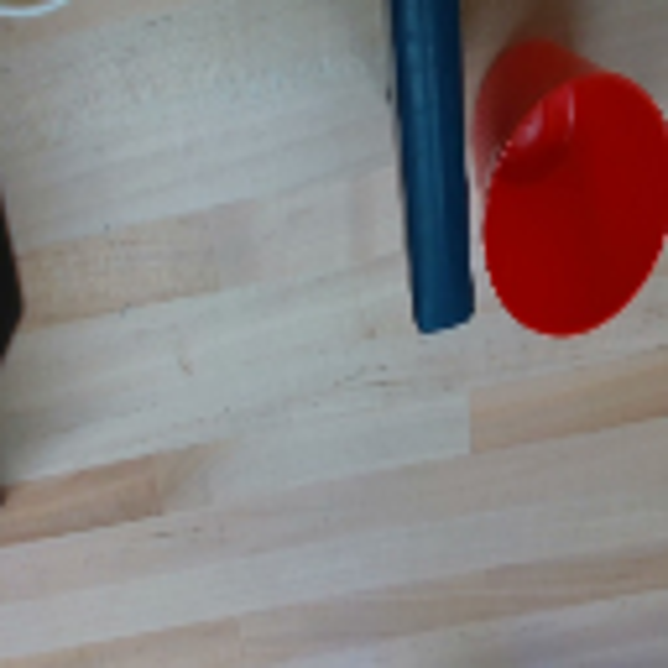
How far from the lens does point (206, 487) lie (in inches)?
14.60

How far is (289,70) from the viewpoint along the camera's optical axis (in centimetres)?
28.5

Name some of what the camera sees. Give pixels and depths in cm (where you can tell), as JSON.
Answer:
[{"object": "cup", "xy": [576, 185], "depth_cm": 28.2}, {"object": "slab", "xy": [430, 159]}]

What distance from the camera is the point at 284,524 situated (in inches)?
15.12

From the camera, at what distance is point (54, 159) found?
298 millimetres

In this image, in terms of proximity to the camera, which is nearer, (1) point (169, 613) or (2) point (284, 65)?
(2) point (284, 65)

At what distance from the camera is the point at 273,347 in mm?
338

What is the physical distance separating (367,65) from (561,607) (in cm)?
28.5

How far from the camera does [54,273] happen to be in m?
0.319

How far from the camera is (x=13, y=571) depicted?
15.42 inches

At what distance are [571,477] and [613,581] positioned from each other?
0.238 feet

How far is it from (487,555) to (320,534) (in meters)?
0.103

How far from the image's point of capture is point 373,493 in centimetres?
37.7

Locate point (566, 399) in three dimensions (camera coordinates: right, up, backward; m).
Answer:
(0.127, -0.027, -0.355)

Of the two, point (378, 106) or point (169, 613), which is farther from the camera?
point (169, 613)

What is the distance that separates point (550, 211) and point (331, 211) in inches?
3.92

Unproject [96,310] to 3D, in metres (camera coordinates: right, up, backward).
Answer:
(-0.120, 0.008, -0.327)
